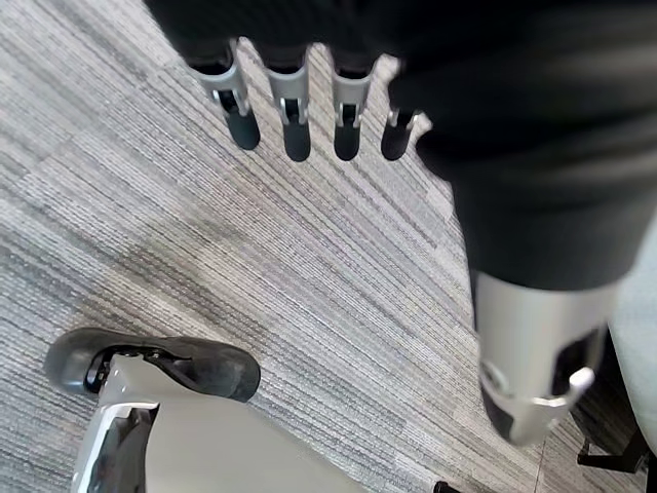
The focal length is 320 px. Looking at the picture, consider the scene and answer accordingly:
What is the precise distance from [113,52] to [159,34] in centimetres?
6.3

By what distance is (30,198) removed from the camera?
0.343 m

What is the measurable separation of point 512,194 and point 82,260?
436mm

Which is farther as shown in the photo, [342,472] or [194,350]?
[194,350]

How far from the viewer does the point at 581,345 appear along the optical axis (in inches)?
2.66

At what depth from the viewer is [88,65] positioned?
378 millimetres

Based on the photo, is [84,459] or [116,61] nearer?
[84,459]

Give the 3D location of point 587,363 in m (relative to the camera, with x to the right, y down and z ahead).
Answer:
(0.056, 0.022, 0.071)

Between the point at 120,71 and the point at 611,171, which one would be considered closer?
the point at 611,171

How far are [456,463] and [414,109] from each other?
2.294 ft

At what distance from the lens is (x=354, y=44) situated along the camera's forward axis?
0.218ft

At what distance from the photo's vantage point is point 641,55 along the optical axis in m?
0.042

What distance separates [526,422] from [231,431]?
12.7 centimetres

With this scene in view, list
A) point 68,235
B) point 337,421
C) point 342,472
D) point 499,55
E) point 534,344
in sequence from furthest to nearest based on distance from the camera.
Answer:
point 337,421, point 68,235, point 342,472, point 534,344, point 499,55

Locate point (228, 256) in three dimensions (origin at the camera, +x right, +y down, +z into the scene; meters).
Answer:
(-0.145, -0.012, 0.433)

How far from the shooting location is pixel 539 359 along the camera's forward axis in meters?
0.070

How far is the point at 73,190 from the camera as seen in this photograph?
1.186ft

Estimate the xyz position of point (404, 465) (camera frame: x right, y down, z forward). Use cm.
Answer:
(11.6, 33.8, 54.2)

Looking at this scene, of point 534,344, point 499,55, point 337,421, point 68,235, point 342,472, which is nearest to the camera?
point 499,55

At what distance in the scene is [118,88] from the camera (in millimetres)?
390

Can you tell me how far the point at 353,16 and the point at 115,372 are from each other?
0.343 m

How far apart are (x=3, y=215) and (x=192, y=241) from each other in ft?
0.598

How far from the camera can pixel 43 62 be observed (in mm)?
358
